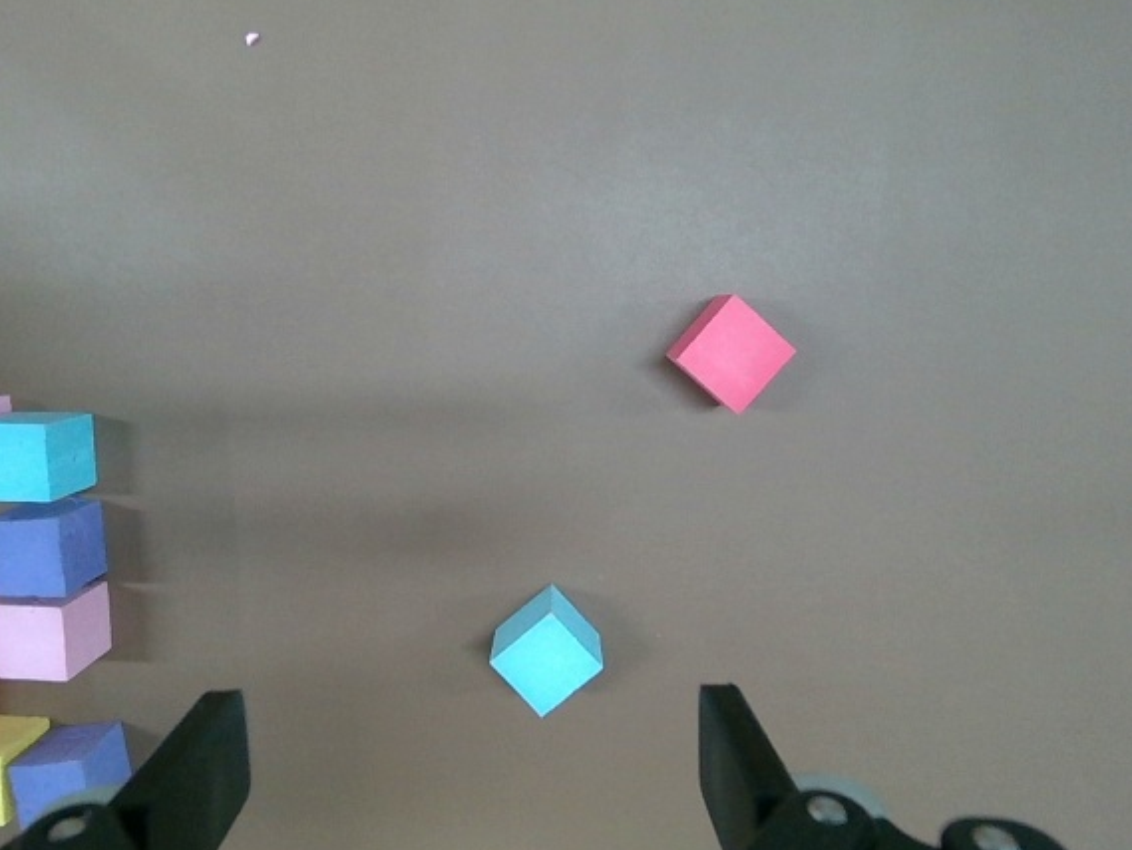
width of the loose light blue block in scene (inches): 3
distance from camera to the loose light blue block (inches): 22
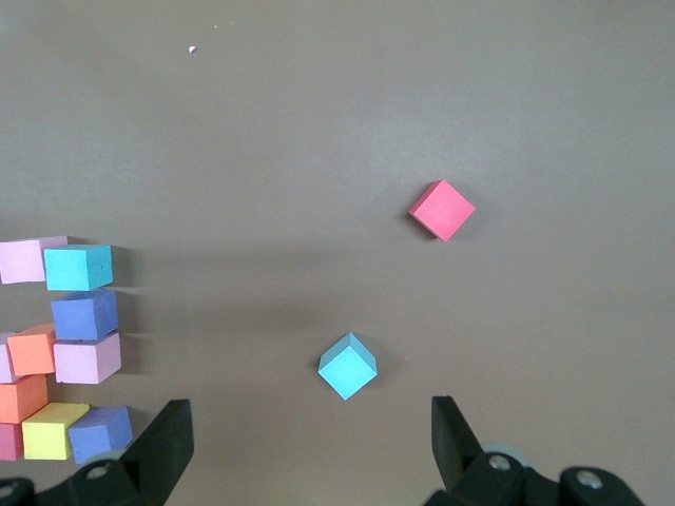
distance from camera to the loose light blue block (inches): 23
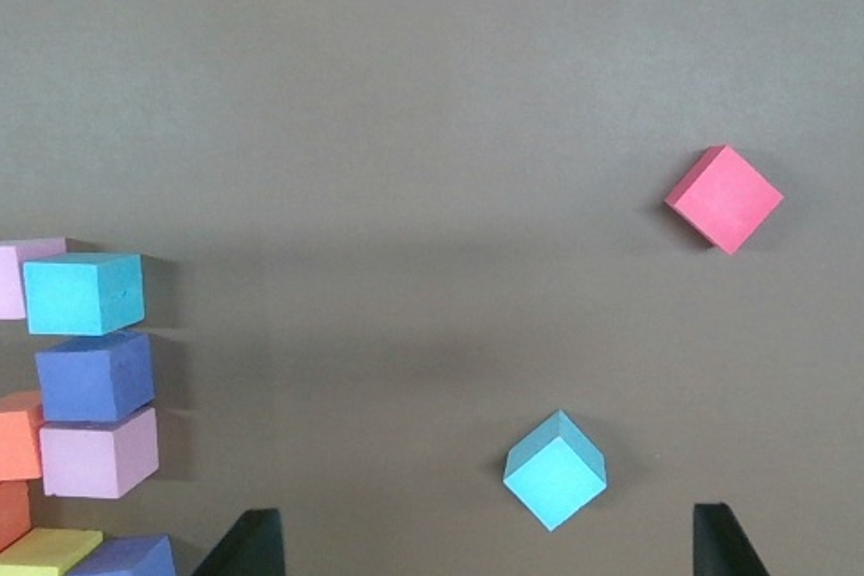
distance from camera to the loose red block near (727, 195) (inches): 20
